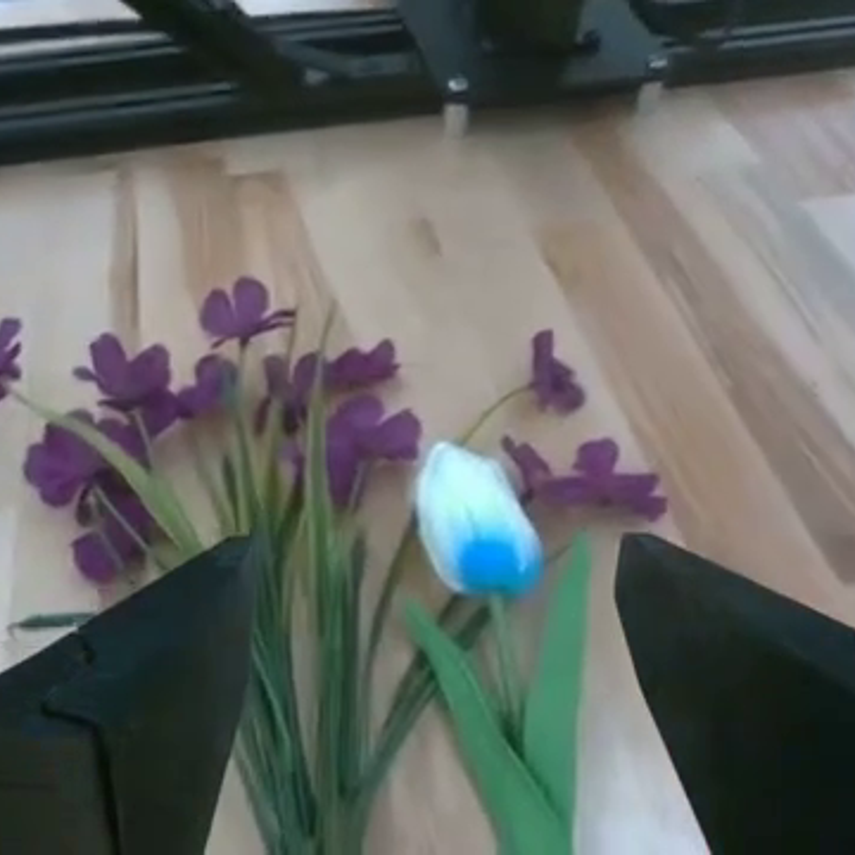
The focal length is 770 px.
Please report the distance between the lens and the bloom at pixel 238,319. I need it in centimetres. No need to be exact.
The camera is 32 centimetres from the bloom at pixel 238,319.
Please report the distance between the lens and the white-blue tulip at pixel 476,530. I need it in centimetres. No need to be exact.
The camera is 23 centimetres from the white-blue tulip at pixel 476,530.
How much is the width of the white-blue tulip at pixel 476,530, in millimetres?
Looks like 30 millimetres.
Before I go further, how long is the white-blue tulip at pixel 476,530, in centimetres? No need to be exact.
Roughly 5 centimetres at its longest.
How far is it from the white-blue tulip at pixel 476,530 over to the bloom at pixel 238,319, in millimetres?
It's about 143 millimetres.
